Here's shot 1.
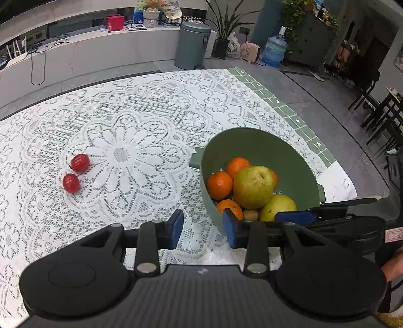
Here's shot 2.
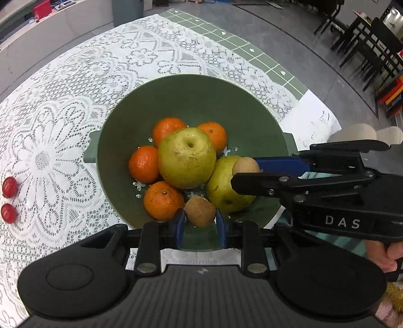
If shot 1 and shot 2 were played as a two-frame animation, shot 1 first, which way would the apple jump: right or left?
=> left
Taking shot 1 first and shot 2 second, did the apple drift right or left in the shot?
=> left
